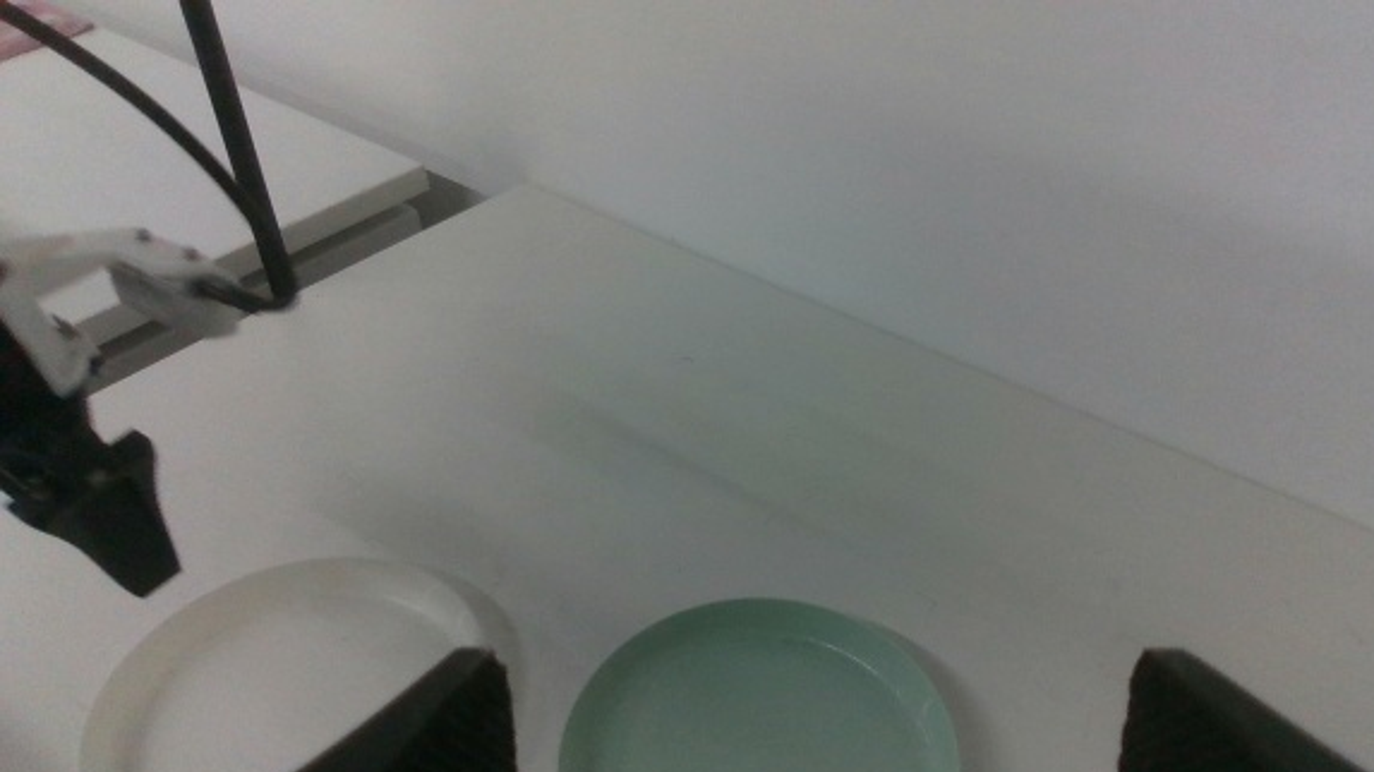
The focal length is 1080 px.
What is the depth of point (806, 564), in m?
0.62
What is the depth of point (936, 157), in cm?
71.2
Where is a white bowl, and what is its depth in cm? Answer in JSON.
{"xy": [291, 698], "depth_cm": 54.6}
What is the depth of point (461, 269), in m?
0.85
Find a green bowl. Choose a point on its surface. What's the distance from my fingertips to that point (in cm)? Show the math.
Where the fingertips would meet: at (828, 718), depth ≈ 11.9 cm
Green bowl: at (756, 730), depth ≈ 53.1 cm
Ahead = object depth - fingertip depth = 53.1 - 11.9 = 41.2 cm
Right of the fingertips ≈ -1.2 cm
Down from the fingertips ≈ 11.6 cm
Total distance = √(ahead² + right² + down²) = √(41.2² + (-1.2)² + 11.6²) = 42.8 cm
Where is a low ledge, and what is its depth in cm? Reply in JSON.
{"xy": [363, 202], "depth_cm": 97.9}
